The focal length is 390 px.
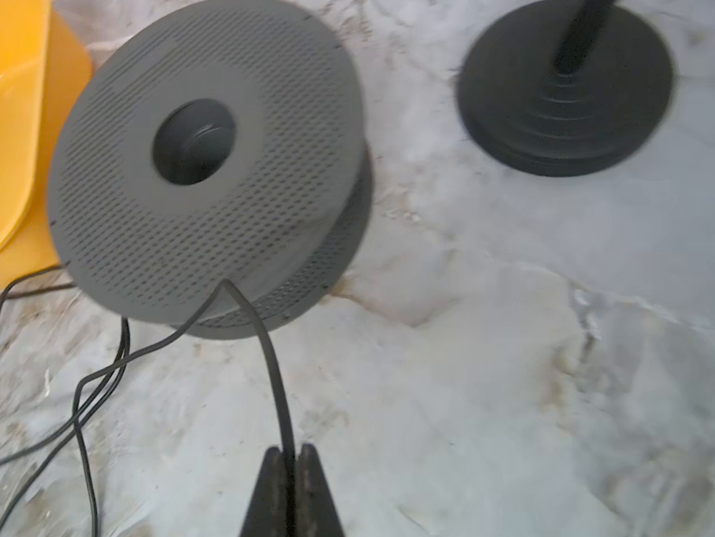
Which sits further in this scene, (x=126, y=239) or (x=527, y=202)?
(x=527, y=202)

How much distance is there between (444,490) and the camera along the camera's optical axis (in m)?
0.21

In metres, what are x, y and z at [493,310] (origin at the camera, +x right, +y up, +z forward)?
(0.072, -0.021, 0.234)

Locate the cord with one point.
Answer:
(272, 364)

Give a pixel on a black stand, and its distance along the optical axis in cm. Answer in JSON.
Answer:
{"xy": [565, 99], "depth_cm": 24.5}

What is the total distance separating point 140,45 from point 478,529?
325mm

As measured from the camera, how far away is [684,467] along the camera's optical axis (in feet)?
0.69

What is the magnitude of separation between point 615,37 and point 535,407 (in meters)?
0.20

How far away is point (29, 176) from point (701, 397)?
0.38 meters

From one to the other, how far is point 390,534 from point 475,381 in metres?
0.08

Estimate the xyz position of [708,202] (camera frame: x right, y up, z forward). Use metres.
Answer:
(0.179, 0.034, 0.239)

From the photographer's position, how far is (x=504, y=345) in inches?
9.01

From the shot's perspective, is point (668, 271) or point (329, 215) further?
point (668, 271)

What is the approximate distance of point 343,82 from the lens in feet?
0.67

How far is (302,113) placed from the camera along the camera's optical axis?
0.666ft

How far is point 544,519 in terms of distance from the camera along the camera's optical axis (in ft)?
0.68

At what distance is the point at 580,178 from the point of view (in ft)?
0.82

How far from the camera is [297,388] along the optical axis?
0.23 meters

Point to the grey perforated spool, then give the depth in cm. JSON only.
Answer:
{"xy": [272, 111], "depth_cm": 20.6}

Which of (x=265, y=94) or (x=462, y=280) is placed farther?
(x=462, y=280)
